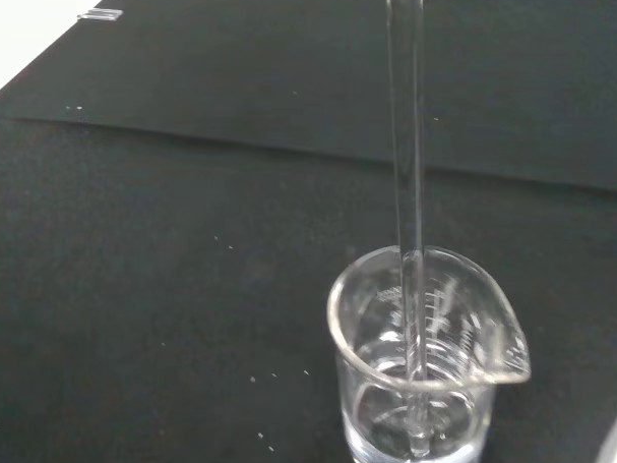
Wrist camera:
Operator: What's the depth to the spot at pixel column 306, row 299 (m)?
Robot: The spot at pixel column 306, row 299 sits about 0.366 m away.
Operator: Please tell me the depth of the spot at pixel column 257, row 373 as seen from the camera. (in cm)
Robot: I'd estimate 33.3 cm.
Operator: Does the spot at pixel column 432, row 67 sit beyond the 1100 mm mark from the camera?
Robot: no
